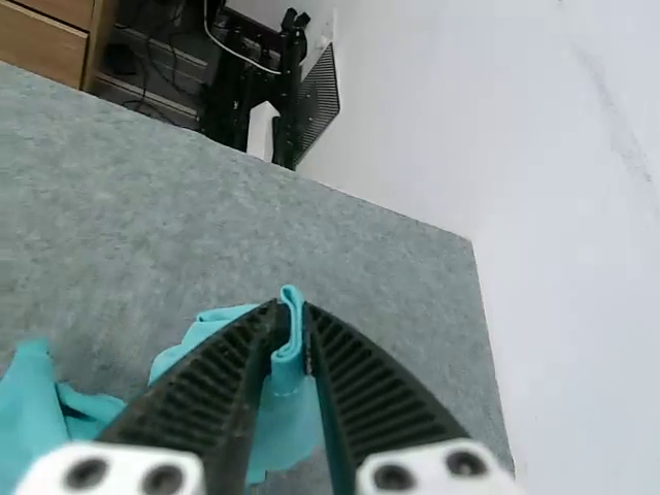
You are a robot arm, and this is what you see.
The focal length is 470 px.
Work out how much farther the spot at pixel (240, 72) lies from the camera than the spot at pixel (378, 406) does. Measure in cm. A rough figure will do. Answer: 142 centimeters.
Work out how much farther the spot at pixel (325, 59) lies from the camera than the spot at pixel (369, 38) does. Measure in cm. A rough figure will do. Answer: 19 centimeters.
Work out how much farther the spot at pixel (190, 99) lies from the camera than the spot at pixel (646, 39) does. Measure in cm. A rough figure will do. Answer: 99 centimeters.
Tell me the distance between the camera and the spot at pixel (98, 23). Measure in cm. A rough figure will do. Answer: 108 centimeters.
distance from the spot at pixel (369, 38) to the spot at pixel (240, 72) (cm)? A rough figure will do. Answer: 56 centimeters.
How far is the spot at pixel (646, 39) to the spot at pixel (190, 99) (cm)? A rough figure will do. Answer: 127 centimeters.
